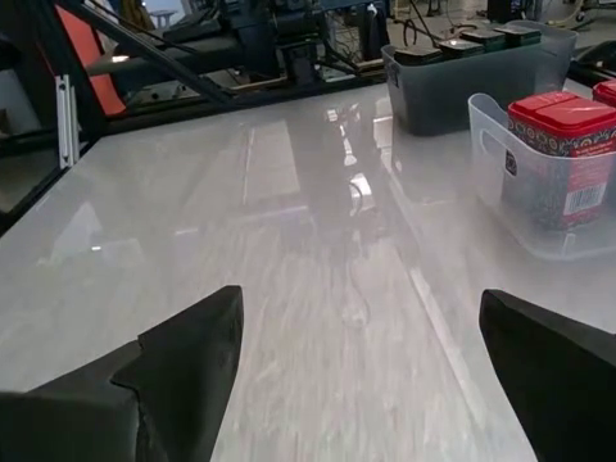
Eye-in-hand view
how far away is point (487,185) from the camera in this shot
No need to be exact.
around 33 centimeters
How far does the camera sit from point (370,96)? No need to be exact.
around 64 centimeters
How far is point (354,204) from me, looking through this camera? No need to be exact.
around 37 centimeters
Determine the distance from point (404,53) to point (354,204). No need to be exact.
around 23 centimeters
